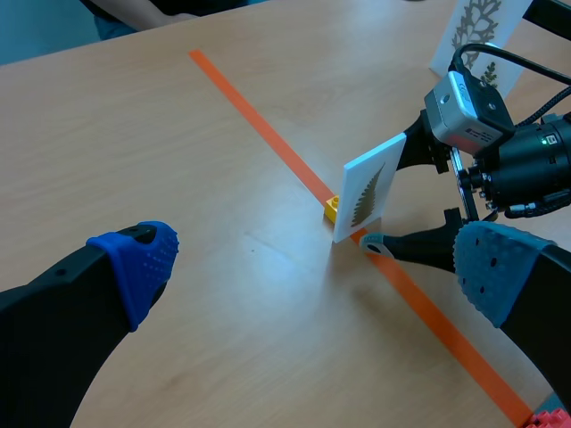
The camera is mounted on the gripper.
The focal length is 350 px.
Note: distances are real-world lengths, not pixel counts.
**Question:** How far would I have to move to get from the point at (92, 168) to the point at (88, 126) in a straight line? A rough figure will do. Answer in a sentence.
**Answer:** Going straight from the point at (92, 168) to the point at (88, 126) covers 74 mm.

**Question:** What's the as-the-crow-flies distance from the point at (78, 124) to the point at (194, 169)? A rough figure will do. Answer in a sentence.
**Answer:** The segment joining the point at (78, 124) and the point at (194, 169) has a length of 169 mm.

**Question:** Looking at this photo, what's the depth of the point at (533, 377)? A rough figure will do. Answer in a sentence.
**Answer:** The distance between the lens and the point at (533, 377) is 284 mm.

